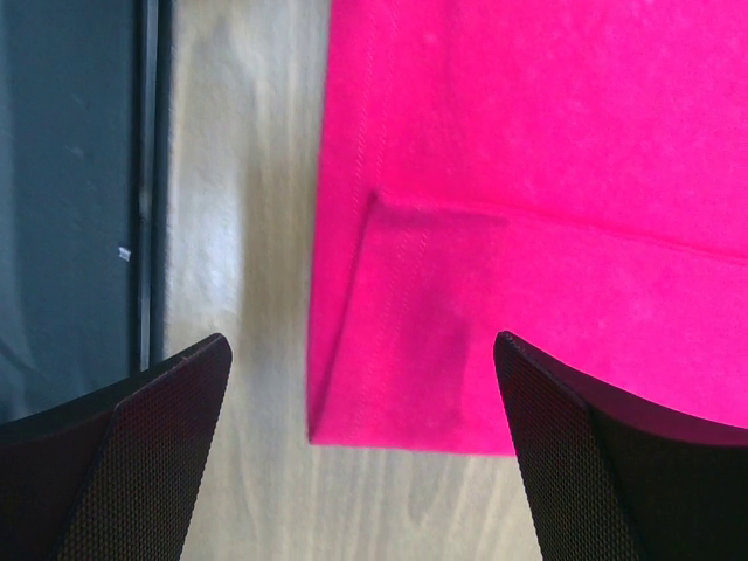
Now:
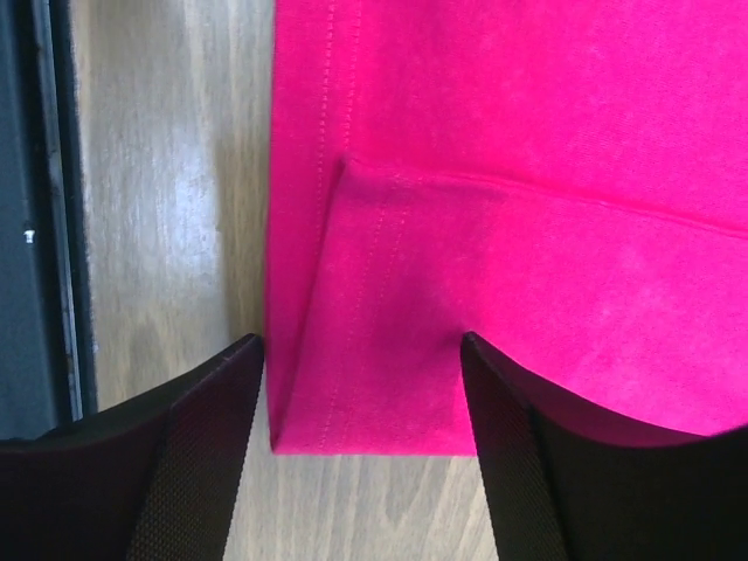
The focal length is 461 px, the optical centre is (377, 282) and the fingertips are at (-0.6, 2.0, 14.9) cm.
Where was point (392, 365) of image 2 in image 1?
[415, 367]
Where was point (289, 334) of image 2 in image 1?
[327, 337]
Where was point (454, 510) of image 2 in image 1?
[471, 512]
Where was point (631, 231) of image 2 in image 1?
[620, 253]
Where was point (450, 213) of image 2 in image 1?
[463, 235]
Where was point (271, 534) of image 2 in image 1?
[304, 528]
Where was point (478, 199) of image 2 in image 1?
[486, 224]
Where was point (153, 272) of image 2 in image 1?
[217, 285]
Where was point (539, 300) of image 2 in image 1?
[542, 312]
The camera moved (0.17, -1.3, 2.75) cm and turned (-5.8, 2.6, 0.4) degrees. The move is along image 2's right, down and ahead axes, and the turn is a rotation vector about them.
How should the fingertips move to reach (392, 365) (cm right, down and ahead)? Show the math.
In image 1: (415, 367)
Lens distortion: small
With the camera's turn undone = (415, 367) rotated by (5.8, -2.6, -0.4) degrees = (394, 319)
Disparity in y = 319 - 365 = -46 px
Pixels from centre = 319 - 282 = 37 px
Depth = (focal length * move down - pixels from centre * move ahead) / disparity = (461 * (-1.3) - 37 * 2.75) / (-46) = (-599.3 - 101.75) / (-46) = -701.05 / (-46) = 15.2 cm
Right of the camera = (x - centre x) * depth / focal length = (392 - 377) * 15.2 / 461 = 0.5 cm
Down from the camera = (y - centre y) * depth / focal length = (365 - 282) * 15.2 / 461 = 2.7 cm
From the fingertips = (right, down, depth) - fingertips = (0.5, 2.7, 15.2) - (-0.6, 2.0, 14.9) = (1.1, 0.7, 0.3) cm
Between the fingers? yes
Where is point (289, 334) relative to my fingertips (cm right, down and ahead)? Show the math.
In image 1: (327, 337)
Lens distortion: small
With the camera's turn undone = (327, 337) rotated by (5.8, -2.6, -0.4) degrees = (306, 291)
Disparity in y = 291 - 334 = -43 px
Pixels from centre = 291 - 282 = 9 px
Depth = (focal length * move down - pixels from centre * move ahead) / disparity = (461 * (-1.3) - 9 * 2.75) / (-43) = (-599.3 - 24.75) / (-43) = -624.05 / (-43) = 14.5 cm
Right of the camera = (x - centre x) * depth / focal length = (289 - 377) * 14.5 / 461 = -2.8 cm
Down from the camera = (y - centre y) * depth / focal length = (334 - 282) * 14.5 / 461 = 1.6 cm
From the fingertips = (right, down, depth) - fingertips = (-2.8, 1.6, 14.5) - (-0.6, 2.0, 14.9) = (-2.2, -0.4, -0.4) cm
Between the fingers? maybe
